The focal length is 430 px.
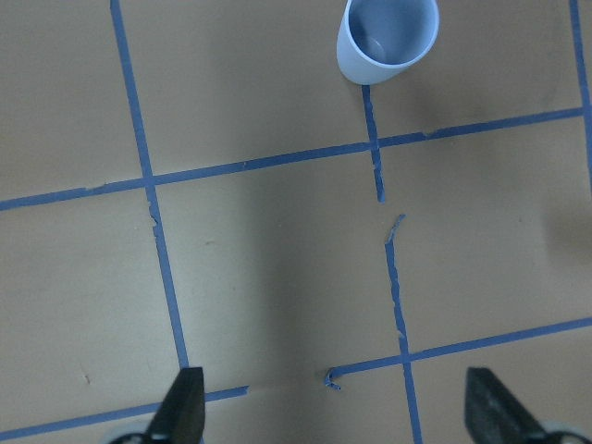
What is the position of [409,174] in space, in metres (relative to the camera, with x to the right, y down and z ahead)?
(0.119, -0.053, 0.461)

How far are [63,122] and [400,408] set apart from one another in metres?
0.470

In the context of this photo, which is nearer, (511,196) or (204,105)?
(204,105)

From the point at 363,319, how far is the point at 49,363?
1.098 ft

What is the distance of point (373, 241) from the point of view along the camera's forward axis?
0.464 meters

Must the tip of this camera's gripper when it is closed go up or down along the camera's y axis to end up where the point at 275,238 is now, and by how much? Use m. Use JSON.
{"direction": "up", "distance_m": 0.042}

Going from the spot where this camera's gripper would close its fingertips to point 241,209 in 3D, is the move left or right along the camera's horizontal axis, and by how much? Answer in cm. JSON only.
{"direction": "left", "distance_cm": 7.2}

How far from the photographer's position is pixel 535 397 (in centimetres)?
49.2

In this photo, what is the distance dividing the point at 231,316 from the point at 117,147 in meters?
0.211

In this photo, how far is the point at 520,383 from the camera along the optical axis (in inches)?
19.25

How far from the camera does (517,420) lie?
11.2 centimetres

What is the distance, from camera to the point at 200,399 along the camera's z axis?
0.141 metres

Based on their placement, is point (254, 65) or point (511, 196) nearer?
point (254, 65)

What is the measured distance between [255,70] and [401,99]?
15.6 cm

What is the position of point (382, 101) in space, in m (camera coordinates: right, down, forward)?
(0.089, -0.129, 0.453)

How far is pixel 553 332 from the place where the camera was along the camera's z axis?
487 mm

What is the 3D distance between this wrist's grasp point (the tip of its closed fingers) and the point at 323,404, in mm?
344

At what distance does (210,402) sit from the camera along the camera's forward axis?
0.464 metres

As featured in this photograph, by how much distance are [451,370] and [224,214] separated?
307mm

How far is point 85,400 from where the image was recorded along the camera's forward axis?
454mm

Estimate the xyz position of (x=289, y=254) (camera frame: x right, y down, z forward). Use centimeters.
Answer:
(-1.0, 3.3, 45.8)

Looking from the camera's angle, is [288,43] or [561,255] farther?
[561,255]

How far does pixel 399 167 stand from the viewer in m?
0.460

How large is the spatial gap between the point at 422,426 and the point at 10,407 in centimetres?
44.5

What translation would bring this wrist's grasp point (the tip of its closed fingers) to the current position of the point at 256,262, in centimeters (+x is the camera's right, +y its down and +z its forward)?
(-5.7, -1.7, 29.6)
